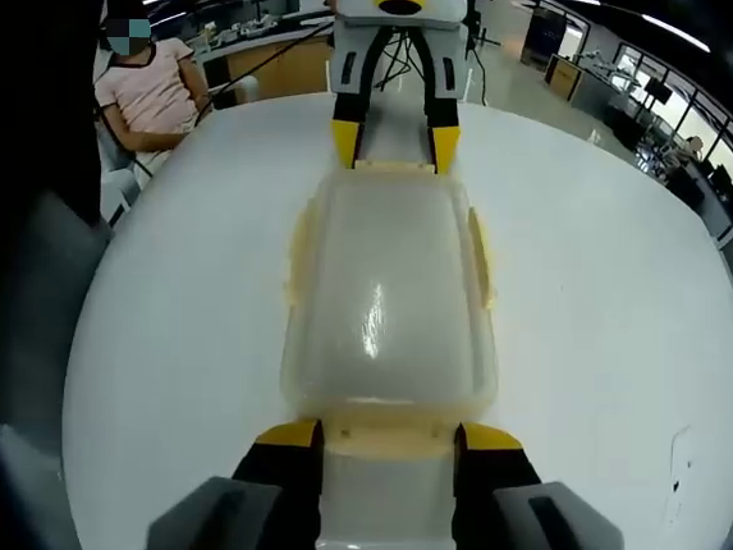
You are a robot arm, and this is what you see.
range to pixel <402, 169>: 19.3 cm
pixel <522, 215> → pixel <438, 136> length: 9.4 cm
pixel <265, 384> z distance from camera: 12.9 cm
